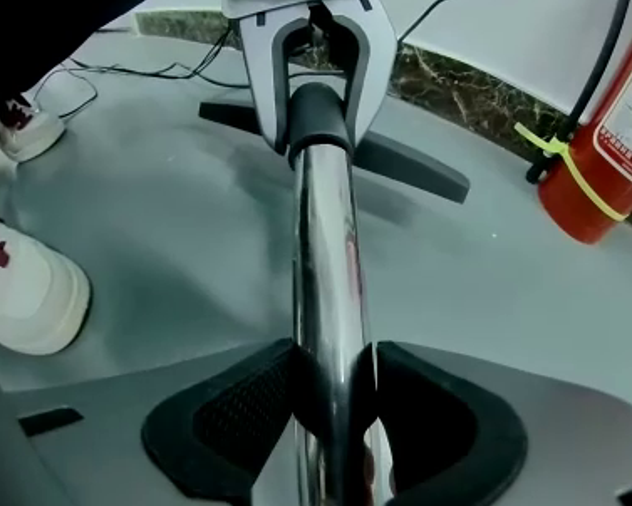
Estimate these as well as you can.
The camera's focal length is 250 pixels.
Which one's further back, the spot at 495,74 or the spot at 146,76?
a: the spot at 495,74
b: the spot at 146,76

b

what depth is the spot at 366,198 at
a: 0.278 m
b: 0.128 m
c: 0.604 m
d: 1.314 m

a

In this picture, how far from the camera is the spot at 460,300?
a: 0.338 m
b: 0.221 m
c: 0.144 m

b

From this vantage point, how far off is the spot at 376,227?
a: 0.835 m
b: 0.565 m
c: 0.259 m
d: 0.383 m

c

